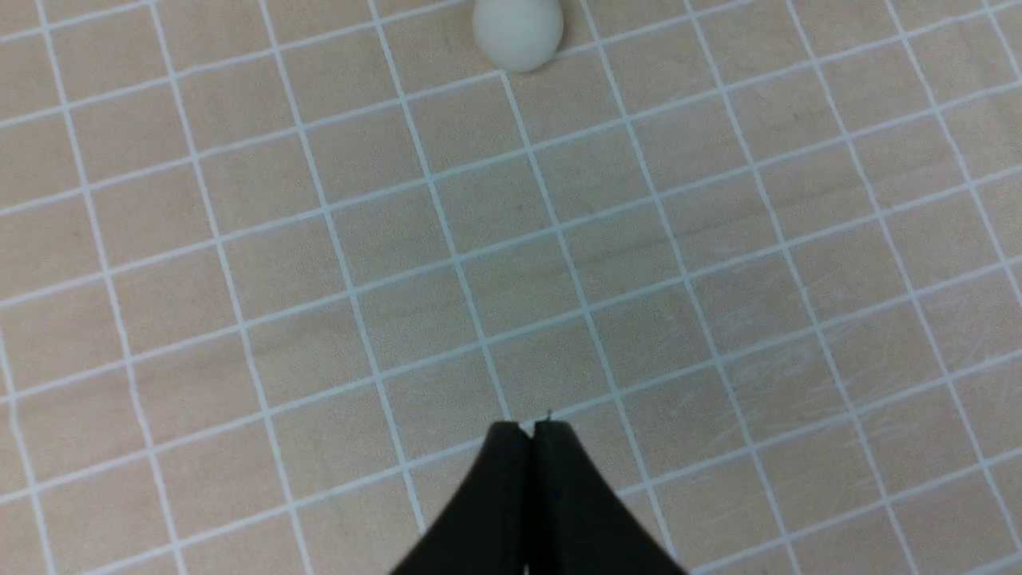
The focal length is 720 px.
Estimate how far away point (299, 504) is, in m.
0.295
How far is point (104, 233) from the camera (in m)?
0.310
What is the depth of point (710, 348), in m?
0.317
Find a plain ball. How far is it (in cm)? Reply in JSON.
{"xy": [516, 25], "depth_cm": 30.4}
